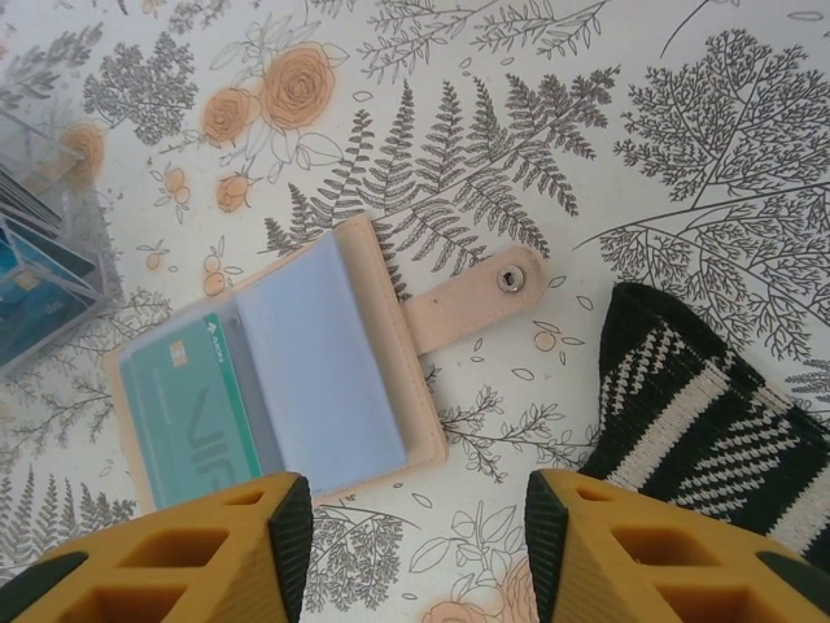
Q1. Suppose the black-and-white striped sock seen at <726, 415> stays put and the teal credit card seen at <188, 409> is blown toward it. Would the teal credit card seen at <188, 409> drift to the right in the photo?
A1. yes

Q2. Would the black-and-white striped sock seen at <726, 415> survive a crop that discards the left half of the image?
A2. yes

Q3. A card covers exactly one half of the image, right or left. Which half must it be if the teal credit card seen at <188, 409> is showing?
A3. right

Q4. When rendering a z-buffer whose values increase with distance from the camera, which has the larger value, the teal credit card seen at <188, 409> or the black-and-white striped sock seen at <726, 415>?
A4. the teal credit card

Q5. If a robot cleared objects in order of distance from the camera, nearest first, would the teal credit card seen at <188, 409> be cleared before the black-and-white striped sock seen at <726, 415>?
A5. no

